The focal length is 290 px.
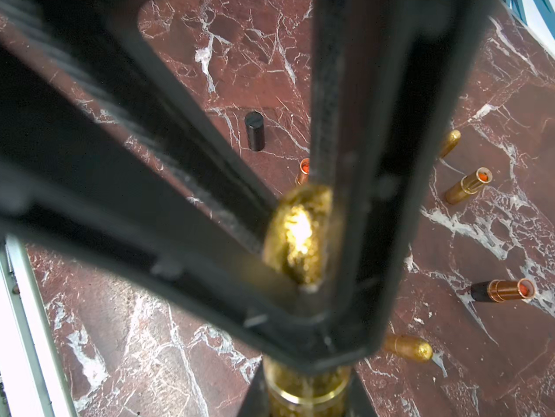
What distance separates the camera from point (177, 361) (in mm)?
287

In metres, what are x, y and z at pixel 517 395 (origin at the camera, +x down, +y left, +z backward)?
(0.173, -0.240, -0.275)

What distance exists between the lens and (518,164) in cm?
35.0

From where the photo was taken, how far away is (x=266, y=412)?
2.88 inches

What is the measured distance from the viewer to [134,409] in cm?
27.6

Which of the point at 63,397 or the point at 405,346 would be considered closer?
the point at 405,346

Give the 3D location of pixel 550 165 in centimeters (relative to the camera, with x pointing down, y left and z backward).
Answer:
(-5.2, -35.4, -35.0)

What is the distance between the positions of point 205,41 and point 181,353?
35.2cm

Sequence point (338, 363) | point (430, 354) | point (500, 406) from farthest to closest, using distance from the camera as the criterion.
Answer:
point (500, 406)
point (430, 354)
point (338, 363)

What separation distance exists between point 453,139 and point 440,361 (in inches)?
8.82

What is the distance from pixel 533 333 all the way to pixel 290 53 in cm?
42.2

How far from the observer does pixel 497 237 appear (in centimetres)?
32.2

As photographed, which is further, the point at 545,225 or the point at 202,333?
the point at 545,225

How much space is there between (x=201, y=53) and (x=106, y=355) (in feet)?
1.11

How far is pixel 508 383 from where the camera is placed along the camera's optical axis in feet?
0.91

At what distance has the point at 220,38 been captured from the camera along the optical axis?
40.2cm

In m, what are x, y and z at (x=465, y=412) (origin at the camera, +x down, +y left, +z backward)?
(0.183, -0.182, -0.272)

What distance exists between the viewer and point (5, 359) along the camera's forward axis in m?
0.29

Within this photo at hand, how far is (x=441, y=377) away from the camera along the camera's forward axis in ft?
0.92

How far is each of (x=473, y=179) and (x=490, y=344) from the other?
160 millimetres

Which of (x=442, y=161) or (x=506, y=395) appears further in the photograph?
(x=442, y=161)

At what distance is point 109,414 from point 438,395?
0.30m

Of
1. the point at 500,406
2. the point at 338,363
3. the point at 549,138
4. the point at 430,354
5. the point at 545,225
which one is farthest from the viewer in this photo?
the point at 549,138
